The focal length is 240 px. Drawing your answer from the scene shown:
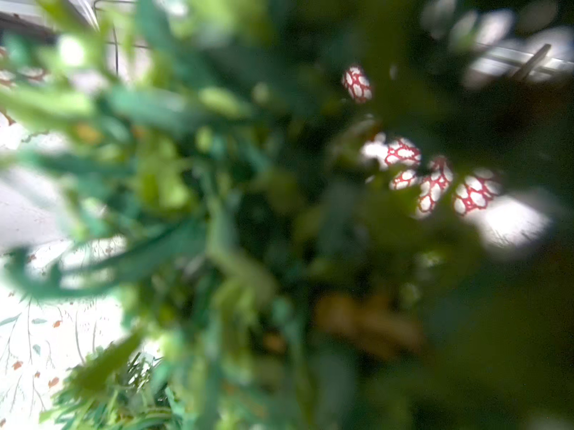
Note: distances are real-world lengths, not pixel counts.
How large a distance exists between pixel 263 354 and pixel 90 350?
42.8 centimetres

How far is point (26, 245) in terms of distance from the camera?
0.467 metres

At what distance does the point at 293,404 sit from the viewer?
2.56 inches

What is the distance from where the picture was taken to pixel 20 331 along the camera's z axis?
0.331m

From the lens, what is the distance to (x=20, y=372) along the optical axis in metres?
0.300

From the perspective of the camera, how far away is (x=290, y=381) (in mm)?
68

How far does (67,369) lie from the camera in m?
0.315

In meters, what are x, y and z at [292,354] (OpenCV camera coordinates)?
(0.001, 0.030, 0.056)

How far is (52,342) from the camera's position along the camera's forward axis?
1.089ft

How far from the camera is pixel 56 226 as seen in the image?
1.594ft

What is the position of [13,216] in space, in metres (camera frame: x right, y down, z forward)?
(-0.534, 0.004, 0.433)

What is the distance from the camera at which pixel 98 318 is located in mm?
370

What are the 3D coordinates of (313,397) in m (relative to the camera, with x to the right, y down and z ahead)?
(0.006, 0.038, 0.054)
